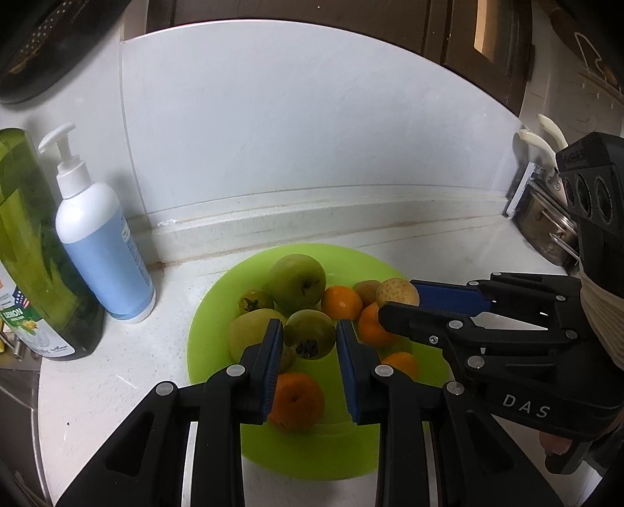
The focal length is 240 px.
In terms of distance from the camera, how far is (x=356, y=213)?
0.984 ft

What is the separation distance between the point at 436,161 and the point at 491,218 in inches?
10.70

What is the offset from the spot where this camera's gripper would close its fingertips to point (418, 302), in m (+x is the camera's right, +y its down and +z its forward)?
(0.069, -0.012, 0.007)

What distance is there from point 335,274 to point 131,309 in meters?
0.203

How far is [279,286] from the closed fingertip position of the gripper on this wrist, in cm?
6.3

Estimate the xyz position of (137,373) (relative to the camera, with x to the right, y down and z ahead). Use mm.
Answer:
(-150, 95, 153)

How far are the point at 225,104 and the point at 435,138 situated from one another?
27.1cm

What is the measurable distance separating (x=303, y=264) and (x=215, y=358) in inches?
4.04

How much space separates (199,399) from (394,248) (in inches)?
11.43

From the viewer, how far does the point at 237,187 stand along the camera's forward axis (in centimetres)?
23.4

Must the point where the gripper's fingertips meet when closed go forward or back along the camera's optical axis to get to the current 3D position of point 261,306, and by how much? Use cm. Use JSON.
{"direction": "forward", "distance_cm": 5.6}

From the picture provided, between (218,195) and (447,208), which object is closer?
(218,195)

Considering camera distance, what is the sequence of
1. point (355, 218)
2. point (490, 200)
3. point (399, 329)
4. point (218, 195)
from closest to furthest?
point (399, 329)
point (218, 195)
point (355, 218)
point (490, 200)

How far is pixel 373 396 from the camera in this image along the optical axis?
69 millimetres

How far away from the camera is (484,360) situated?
0.065 metres

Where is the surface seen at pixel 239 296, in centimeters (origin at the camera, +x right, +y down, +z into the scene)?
(-6.3, 2.8, 20.8)

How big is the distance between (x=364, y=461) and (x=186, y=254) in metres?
0.262

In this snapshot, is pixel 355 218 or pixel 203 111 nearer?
pixel 203 111

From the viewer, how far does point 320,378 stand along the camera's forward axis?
6.77 inches

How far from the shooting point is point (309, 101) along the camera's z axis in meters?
0.192

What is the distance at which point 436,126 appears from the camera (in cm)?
25.3

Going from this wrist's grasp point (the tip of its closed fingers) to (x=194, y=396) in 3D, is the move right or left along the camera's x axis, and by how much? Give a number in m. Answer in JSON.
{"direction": "left", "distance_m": 0.040}

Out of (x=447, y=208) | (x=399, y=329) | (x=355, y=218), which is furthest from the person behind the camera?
(x=447, y=208)

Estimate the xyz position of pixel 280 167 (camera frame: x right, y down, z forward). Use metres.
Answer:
(-0.030, -0.102, 0.236)

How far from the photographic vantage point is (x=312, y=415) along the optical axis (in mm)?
127

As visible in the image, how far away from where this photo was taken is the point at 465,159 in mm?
312

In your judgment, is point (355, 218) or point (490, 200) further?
point (490, 200)
